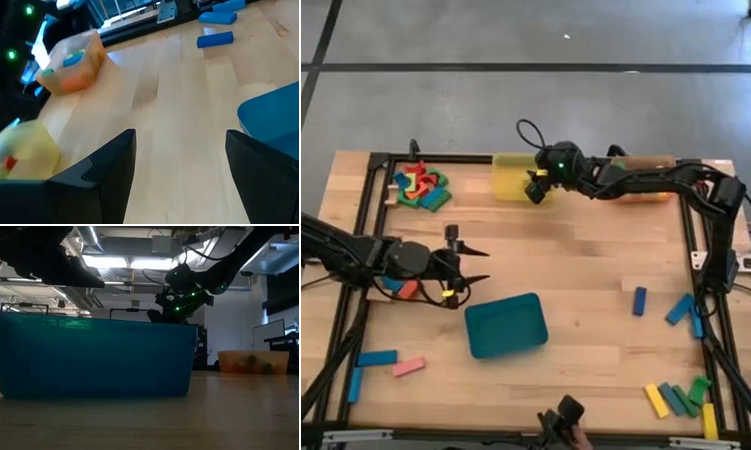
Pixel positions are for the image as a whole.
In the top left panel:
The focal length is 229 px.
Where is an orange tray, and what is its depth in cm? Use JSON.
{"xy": [72, 68], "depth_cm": 49.3}
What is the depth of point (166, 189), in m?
0.28
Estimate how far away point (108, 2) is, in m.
2.45
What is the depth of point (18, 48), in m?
0.27
